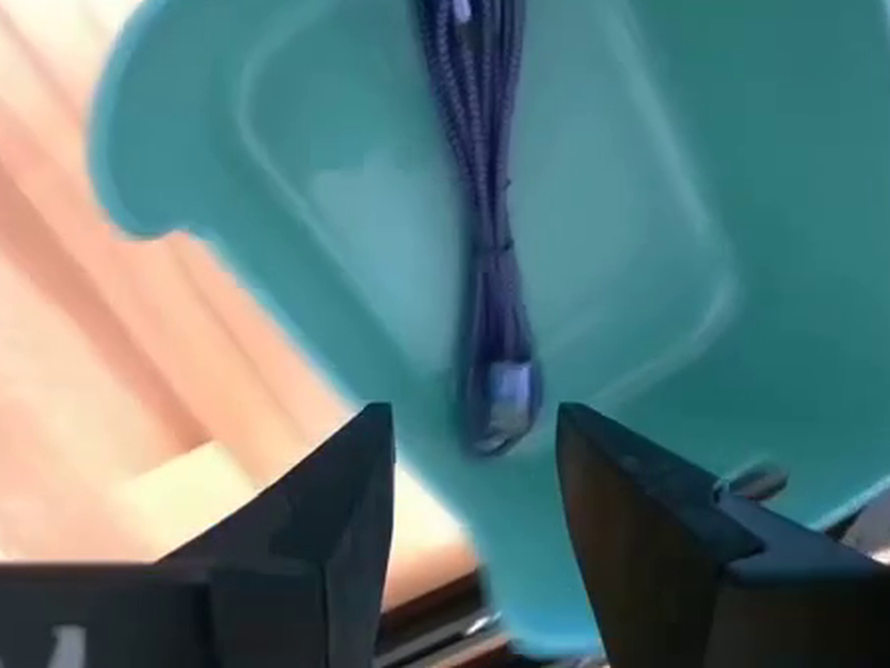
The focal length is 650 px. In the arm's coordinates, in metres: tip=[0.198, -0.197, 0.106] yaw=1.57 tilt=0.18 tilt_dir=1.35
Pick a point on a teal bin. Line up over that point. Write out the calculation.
Teal bin: pixel (785, 211)
Where the gripper would land: (395, 239)
Offset right in the picture ≈ 0.116 m
Offset up in the picture ≈ 0.012 m
Picture right, in the arm's axes = (cos(yaw), sin(yaw)) = (cos(1.57), sin(1.57)) = (0.001, 1.000)
Picture up, in the arm's axes = (-sin(yaw), cos(yaw)) = (-1.000, 0.001)
Move = offset right · picture right + offset up · picture up = 0.116 · (0.001, 1.000) + 0.012 · (-1.000, 0.001) = (-0.012, 0.116) m
New position = tip + move = (0.198, -0.197) + (-0.012, 0.116) = (0.186, -0.081) m
Length of the move = √((-0.012)² + 0.116²) = 0.117 m
Lined up already (within 0.02 m)? 0.117 ≥ 0.02, so no
